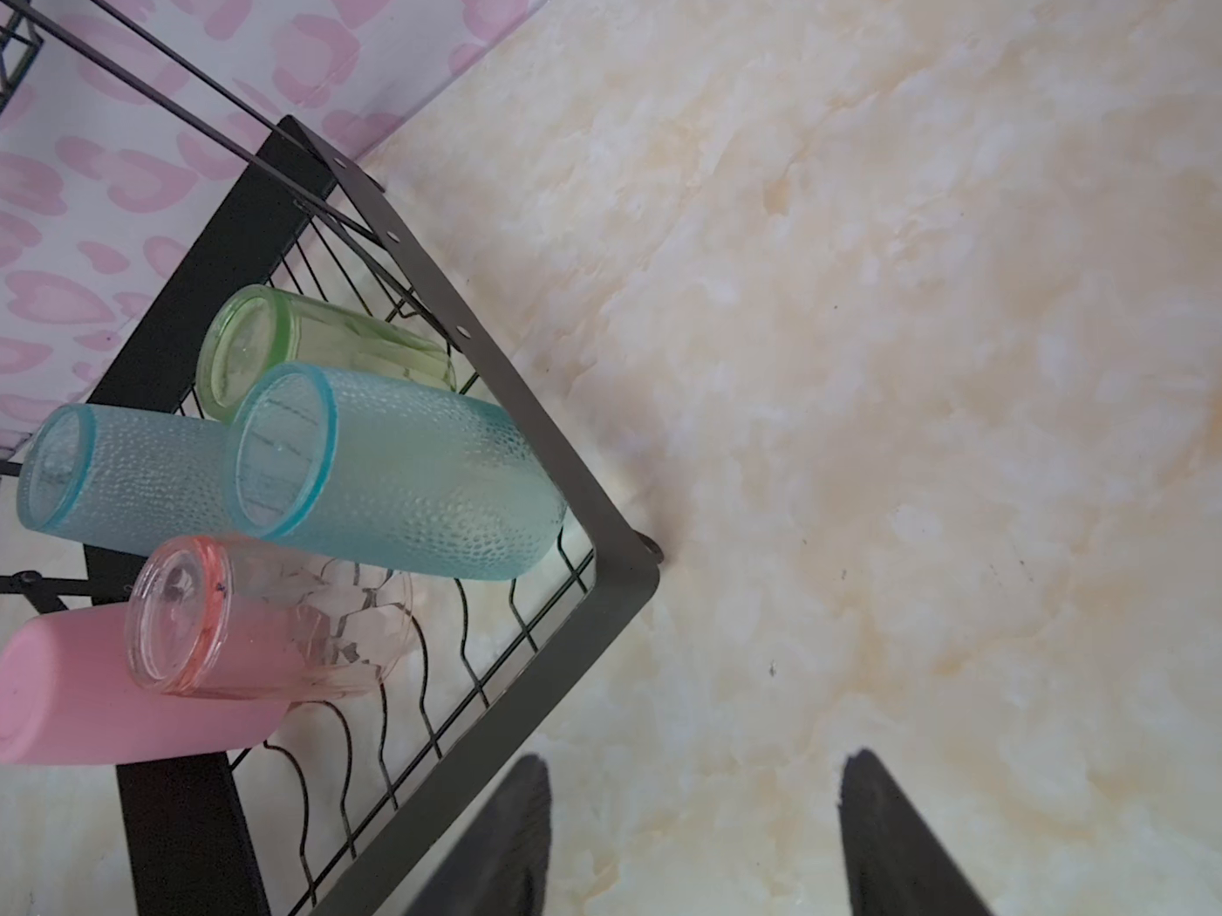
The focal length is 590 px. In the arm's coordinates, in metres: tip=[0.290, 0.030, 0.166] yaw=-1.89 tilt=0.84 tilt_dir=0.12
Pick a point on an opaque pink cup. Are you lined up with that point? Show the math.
Opaque pink cup: pixel (67, 710)
Going straight down, the gripper lands at: (863, 698)
Offset right in the picture ≈ -0.318 m
Offset up in the picture ≈ -0.009 m
Picture right, in the arm's axes = (cos(yaw), sin(yaw)) = (cos(-1.89), sin(-1.89)) = (-0.314, -0.949)
Picture up, in the arm's axes = (-sin(yaw), cos(yaw)) = (0.949, -0.314)
Move = offset right · picture right + offset up · picture up = -0.318 · (-0.314, -0.949) + (-0.009) · (0.949, -0.314) = (0.091, 0.305) m
Goal = tip + move = (0.290, 0.030) + (0.091, 0.305) = (0.381, 0.335) m
Length of the move = √(0.091² + 0.305²) = 0.318 m
Lined up (within 0.02 m)? 0.318 ≥ 0.02, so no
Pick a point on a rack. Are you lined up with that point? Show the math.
Rack: pixel (189, 849)
Going straight down, the gripper lands at: (863, 698)
Offset right in the picture ≈ -0.337 m
Offset up in the picture ≈ -0.079 m
Picture right, in the arm's axes = (cos(yaw), sin(yaw)) = (cos(-1.89), sin(-1.89)) = (-0.314, -0.949)
Picture up, in the arm's axes = (-sin(yaw), cos(yaw)) = (0.949, -0.314)
Move = offset right · picture right + offset up · picture up = -0.337 · (-0.314, -0.949) + (-0.079) · (0.949, -0.314) = (0.031, 0.345) m
Goal = tip + move = (0.290, 0.030) + (0.031, 0.345) = (0.321, 0.375) m
Length of the move = √(0.031² + 0.345²) = 0.346 m
Lined up (within 0.02 m)? 0.346 ≥ 0.02, so no
